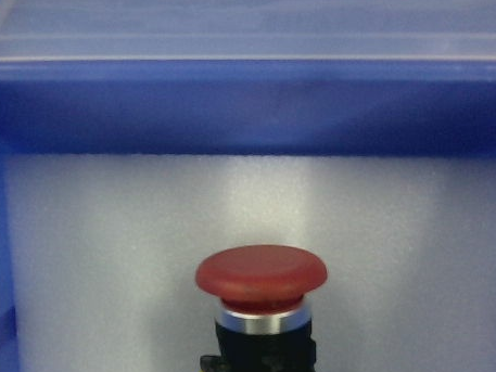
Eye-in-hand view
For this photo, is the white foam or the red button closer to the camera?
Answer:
The red button
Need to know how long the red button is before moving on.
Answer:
~4.1 cm
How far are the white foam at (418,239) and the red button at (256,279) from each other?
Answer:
~6.5 cm
